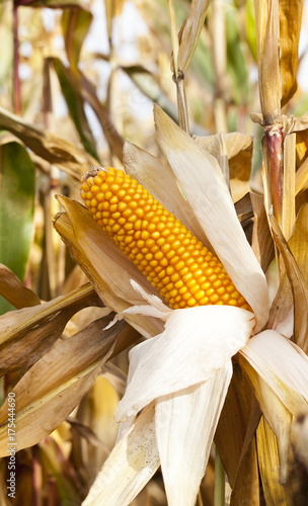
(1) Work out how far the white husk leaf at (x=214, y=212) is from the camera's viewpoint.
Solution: Close to 44.7 cm.
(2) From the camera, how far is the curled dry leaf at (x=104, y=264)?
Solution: 47.1 cm, roughly.
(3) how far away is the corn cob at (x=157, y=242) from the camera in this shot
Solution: The corn cob at (x=157, y=242) sits about 43.8 cm away.
